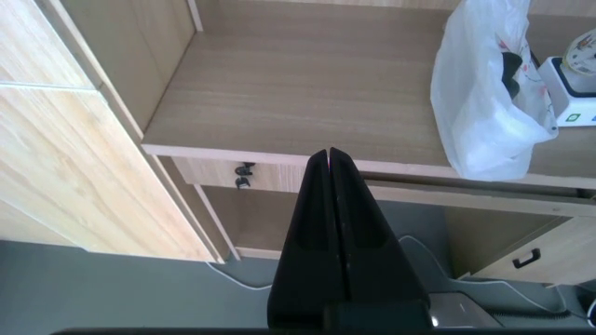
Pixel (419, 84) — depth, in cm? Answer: Approximately 59.3 cm
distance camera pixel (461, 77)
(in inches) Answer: Approximately 18.2 in
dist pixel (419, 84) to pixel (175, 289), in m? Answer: Approximately 1.032 m
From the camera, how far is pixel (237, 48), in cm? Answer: Approximately 65.6 cm
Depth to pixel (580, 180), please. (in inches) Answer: Approximately 18.8 in
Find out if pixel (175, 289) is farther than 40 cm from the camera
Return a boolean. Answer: True
